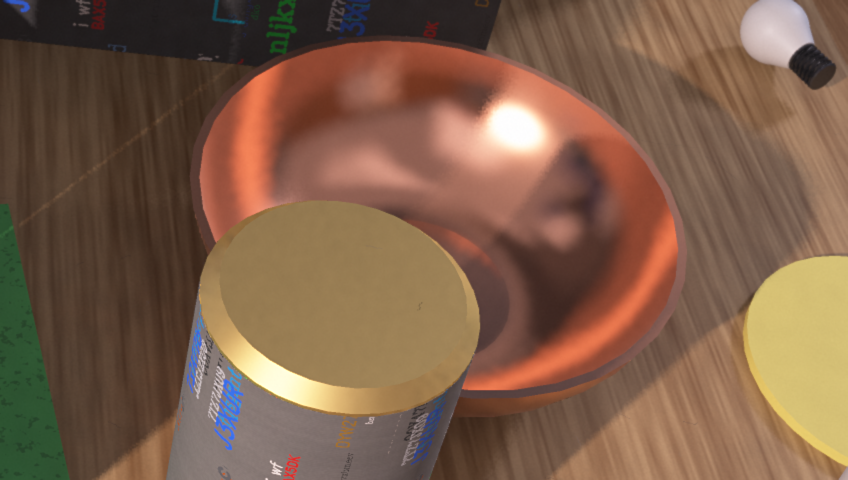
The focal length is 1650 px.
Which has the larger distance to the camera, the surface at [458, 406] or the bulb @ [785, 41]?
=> bulb @ [785, 41]
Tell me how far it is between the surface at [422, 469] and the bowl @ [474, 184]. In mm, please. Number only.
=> 201
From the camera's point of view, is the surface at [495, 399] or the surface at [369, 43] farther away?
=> surface at [369, 43]
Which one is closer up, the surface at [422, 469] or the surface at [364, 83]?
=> surface at [422, 469]
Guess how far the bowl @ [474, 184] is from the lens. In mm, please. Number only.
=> 583
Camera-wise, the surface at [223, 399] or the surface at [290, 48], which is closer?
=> surface at [223, 399]
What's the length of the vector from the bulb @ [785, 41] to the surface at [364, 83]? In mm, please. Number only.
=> 193
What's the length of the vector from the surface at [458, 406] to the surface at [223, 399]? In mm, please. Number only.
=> 113
